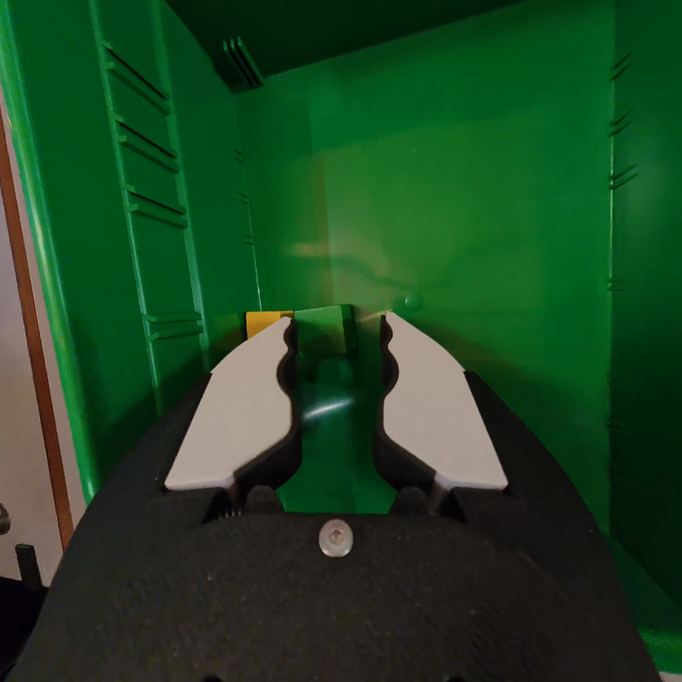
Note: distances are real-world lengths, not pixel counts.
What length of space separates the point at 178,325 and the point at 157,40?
117mm

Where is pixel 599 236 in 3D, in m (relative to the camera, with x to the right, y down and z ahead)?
(0.123, -0.050, 0.137)

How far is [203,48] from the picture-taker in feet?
0.461

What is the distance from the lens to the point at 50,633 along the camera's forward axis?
0.043 m

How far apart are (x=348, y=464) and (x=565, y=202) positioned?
181 mm

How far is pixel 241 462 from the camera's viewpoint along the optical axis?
66 millimetres

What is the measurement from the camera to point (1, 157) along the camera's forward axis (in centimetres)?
21.2

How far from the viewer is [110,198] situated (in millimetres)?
97

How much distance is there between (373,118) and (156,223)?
0.392 ft

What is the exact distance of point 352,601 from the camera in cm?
4.3

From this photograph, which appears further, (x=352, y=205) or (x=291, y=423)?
(x=352, y=205)

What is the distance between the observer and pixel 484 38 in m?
0.136

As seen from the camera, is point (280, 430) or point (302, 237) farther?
point (302, 237)

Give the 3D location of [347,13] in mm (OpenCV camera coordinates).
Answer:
(3, -147, 130)

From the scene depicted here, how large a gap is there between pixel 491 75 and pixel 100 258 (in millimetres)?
185

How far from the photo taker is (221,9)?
0.409 ft

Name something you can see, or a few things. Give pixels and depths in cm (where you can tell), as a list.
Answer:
- wood-trimmed wall (19, 332): 23.0 cm
- yellow block (262, 321)
- green bin (462, 205): 14.7 cm
- green block (323, 328): 14.4 cm

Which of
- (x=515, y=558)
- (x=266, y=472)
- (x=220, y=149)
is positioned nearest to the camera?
(x=515, y=558)
